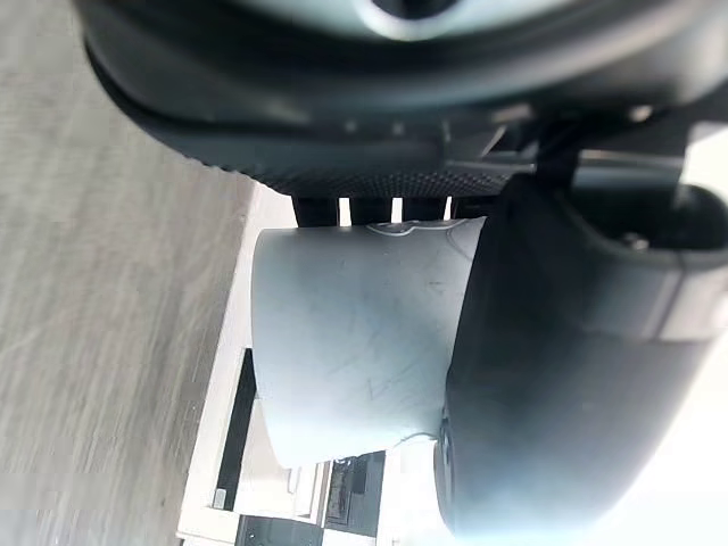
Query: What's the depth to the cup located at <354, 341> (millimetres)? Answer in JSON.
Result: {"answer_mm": 83}
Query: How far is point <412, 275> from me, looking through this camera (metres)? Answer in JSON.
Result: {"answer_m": 0.087}
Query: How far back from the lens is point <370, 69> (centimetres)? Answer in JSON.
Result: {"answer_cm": 4.1}
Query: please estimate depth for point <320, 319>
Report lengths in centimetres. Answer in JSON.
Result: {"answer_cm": 8.5}
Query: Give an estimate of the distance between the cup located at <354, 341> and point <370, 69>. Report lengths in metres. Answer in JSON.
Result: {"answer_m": 0.057}
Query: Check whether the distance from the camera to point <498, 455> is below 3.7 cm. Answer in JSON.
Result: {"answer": false}
